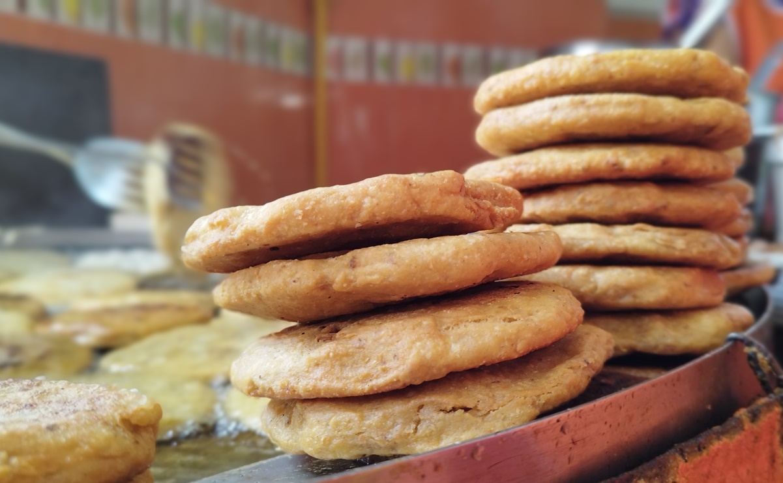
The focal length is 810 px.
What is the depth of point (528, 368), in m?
0.239
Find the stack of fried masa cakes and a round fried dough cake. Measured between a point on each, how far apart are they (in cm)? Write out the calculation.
Stack of fried masa cakes: at (396, 315), depth ~ 23.0 cm
Round fried dough cake: at (407, 343), depth ~ 21.5 cm
Difference in the image plane ~ 0.7 cm
Depth difference = 23.0 - 21.5 = 1.5 cm
Distance = sqrt(difference in the image plane**2 + depth difference**2) = sqrt(0.7**2 + 1.5**2) = 1.7 cm
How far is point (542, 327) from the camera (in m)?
0.225
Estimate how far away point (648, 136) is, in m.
0.290
